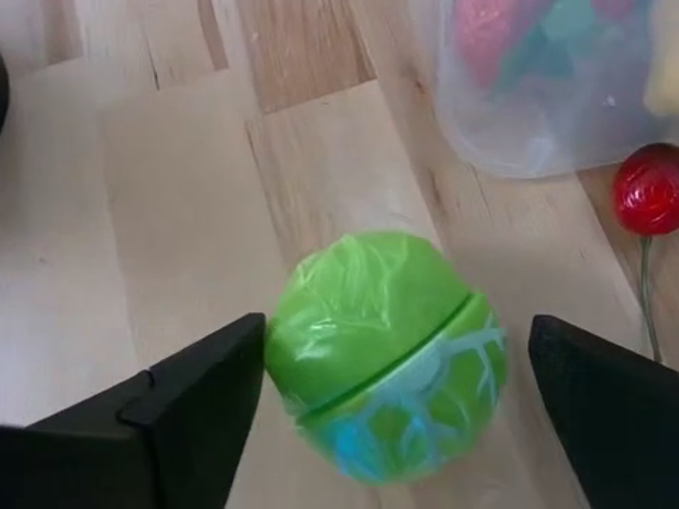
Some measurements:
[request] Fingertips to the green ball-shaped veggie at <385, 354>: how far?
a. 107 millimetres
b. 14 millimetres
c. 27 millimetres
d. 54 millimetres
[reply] c. 27 millimetres
